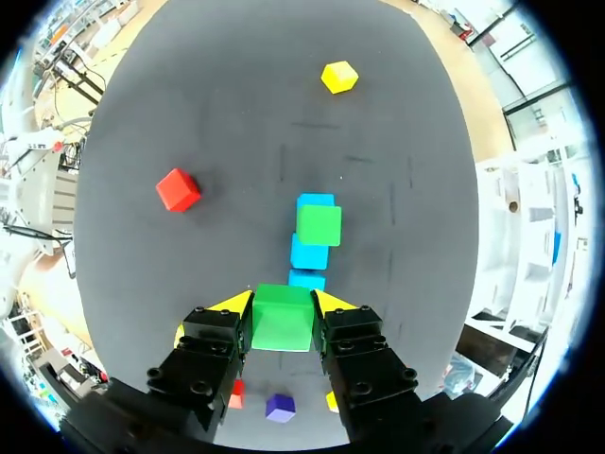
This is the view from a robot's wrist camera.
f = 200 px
Question: Can you tell how far the surface at column 376, row 335 is from the camera, in metres? Roughly is fine.
Answer: 0.07 m

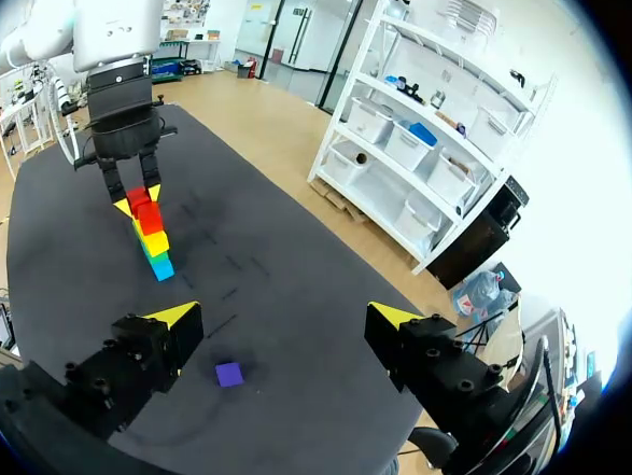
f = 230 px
Question: Can you tell how far the surface at column 243, row 200 is from the camera, in metres? Roughly is fine.
Answer: 0.46 m

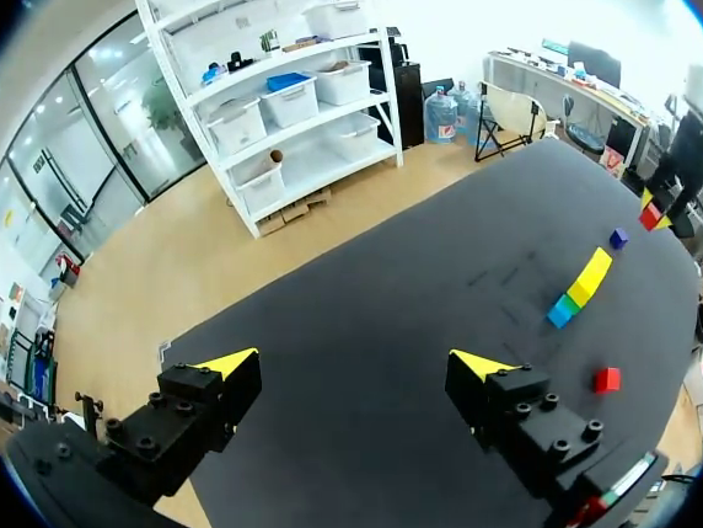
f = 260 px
Question: Can you tell how far the surface at column 483, row 352 is from the camera, in metres? Roughly is fine.
Answer: 0.29 m

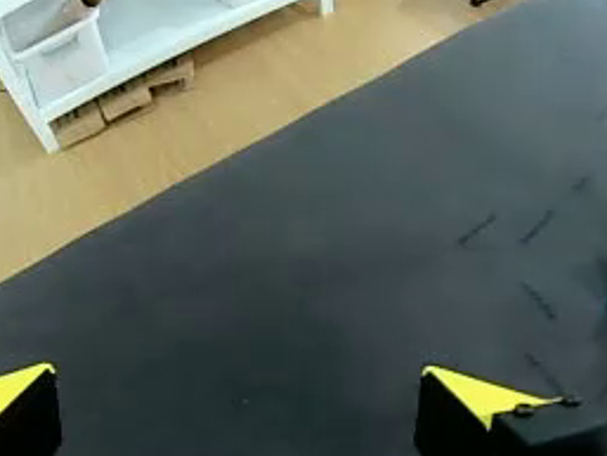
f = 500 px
Question: Can you tell how far the surface at column 343, row 67 is from the camera, in metres? Roughly is fine.
Answer: 1.60 m

